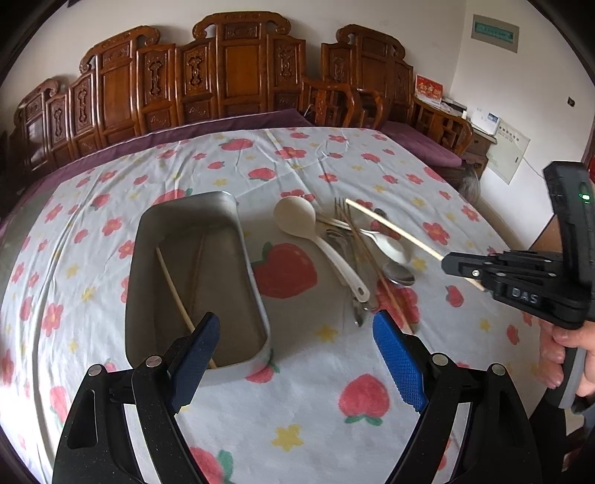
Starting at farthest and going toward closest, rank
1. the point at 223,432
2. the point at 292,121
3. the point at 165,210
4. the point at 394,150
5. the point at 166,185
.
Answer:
the point at 292,121, the point at 394,150, the point at 166,185, the point at 165,210, the point at 223,432

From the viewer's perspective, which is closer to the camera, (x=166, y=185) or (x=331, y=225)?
(x=331, y=225)

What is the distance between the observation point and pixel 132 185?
366 millimetres

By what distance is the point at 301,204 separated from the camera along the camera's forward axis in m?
0.307

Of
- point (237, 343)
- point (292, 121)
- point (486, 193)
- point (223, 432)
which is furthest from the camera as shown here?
point (486, 193)

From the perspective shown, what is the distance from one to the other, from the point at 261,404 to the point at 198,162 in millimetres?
452

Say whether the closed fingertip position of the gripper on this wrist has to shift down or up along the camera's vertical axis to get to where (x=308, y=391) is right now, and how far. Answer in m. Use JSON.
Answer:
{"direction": "down", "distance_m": 0.088}

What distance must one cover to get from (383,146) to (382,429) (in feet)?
2.149

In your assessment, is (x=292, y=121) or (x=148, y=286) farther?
(x=292, y=121)

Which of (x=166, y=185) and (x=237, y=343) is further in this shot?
(x=166, y=185)

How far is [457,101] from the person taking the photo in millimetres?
1271

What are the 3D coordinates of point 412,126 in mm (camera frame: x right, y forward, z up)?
(812, 1273, 889)

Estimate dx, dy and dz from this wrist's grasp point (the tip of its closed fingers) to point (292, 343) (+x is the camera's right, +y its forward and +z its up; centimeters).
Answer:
(-0.4, 7.7, -5.1)

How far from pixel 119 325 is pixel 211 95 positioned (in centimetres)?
117.4

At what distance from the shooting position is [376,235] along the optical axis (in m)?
0.293

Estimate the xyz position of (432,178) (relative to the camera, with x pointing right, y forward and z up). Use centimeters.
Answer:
(34.5, 48.6, 19.0)

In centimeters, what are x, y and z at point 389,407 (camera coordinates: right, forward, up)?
(8.7, 16.7, -14.4)

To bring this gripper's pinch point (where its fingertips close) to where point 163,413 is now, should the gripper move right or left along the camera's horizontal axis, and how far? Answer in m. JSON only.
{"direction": "left", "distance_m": 0.039}

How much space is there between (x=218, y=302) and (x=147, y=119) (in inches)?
47.77

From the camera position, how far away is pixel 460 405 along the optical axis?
0.159m

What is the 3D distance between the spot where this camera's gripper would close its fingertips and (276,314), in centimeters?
10.2

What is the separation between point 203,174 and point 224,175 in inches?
1.73

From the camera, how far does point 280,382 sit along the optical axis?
0.181 m

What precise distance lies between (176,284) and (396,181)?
44.5 cm

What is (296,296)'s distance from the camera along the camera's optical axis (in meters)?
0.242

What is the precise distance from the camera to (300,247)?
28.9 cm

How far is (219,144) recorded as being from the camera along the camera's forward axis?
1.615 feet
